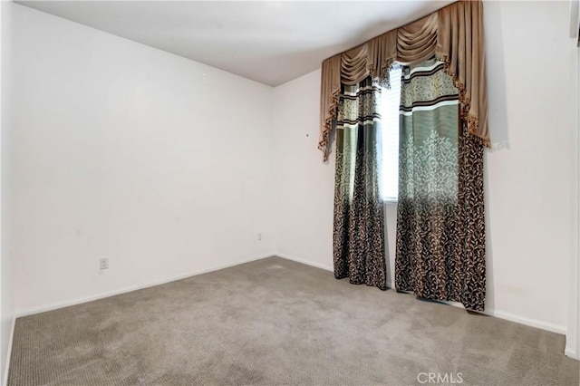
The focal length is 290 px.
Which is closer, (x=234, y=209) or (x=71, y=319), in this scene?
(x=71, y=319)

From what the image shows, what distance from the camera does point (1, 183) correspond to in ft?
5.00

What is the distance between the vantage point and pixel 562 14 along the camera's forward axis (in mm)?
2010

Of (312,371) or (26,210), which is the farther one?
(26,210)

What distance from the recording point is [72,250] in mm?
2592

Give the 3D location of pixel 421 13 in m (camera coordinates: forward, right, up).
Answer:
(2.49, 1.13, 1.54)

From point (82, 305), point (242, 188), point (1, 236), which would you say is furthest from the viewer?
point (242, 188)

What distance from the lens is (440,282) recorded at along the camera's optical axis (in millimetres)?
2484

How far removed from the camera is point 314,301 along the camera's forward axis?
264 centimetres

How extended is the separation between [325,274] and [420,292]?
111 centimetres

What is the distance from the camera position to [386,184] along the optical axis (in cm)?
303

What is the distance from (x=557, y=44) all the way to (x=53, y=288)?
4.34 meters

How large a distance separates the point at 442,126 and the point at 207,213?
2694mm

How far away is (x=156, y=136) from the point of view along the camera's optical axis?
3.14m

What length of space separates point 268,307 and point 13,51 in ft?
9.25

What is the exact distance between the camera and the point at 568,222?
1.99m

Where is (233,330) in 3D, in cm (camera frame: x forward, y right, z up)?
(211, -41, -99)

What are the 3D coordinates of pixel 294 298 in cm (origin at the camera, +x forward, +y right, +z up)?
(270, 4, -98)

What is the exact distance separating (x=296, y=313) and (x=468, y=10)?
2.79 metres

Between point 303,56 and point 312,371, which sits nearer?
point 312,371

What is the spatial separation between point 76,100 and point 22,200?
0.97 metres

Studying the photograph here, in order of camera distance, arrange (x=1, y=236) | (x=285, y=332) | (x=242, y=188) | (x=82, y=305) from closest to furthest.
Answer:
(x=1, y=236), (x=285, y=332), (x=82, y=305), (x=242, y=188)

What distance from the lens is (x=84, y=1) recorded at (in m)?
2.31
